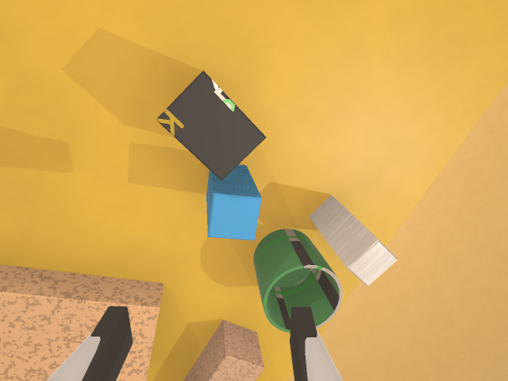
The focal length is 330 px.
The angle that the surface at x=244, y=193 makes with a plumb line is 2°.
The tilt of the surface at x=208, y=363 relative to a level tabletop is 90°.
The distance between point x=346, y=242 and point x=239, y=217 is 6.6 cm.
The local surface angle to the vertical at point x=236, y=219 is 90°.
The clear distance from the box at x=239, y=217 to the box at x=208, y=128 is 0.8 cm.
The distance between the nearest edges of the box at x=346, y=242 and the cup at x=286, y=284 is 1.0 cm.
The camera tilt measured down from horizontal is 69°.
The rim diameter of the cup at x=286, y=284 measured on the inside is 4.4 cm.
